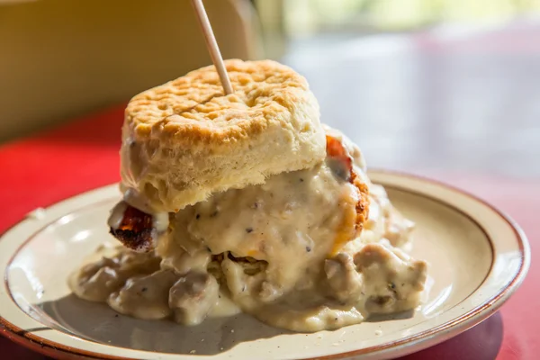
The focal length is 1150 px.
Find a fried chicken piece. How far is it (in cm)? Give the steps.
Location: (349, 176)
Edges: (329, 135), (363, 227)
Span in the image = sqrt((363 - 329)^2 + (227 - 135)^2) = 98 px
Actual span ≈ 4.3 cm
Distance = focal length * actual span / span in the image = 1150 * 4.3 / 98 = 50.5 cm
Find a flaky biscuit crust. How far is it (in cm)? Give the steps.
Location: (218, 133)
Edges: (122, 162), (317, 104)
Span in the image = sqrt((317 - 122)^2 + (162 - 104)^2) = 203 px
Actual span ≈ 8.5 cm
Distance = focal length * actual span / span in the image = 1150 * 8.5 / 203 = 48.2 cm
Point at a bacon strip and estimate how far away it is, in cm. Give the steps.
Location: (135, 230)
Edges: (126, 209), (146, 251)
Span in the image = sqrt((146 - 126)^2 + (251 - 209)^2) = 47 px
Actual span ≈ 2.0 cm
Distance = focal length * actual span / span in the image = 1150 * 2.0 / 47 = 48.9 cm
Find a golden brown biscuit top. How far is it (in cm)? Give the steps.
Location: (215, 110)
Edges: (127, 122), (307, 85)
Span in the image = sqrt((307 - 127)^2 + (122 - 85)^2) = 184 px
Actual span ≈ 8.0 cm
Distance = focal length * actual span / span in the image = 1150 * 8.0 / 184 = 50.0 cm
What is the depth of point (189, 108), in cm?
50.0
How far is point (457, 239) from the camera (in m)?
0.537
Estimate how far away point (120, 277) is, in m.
0.516
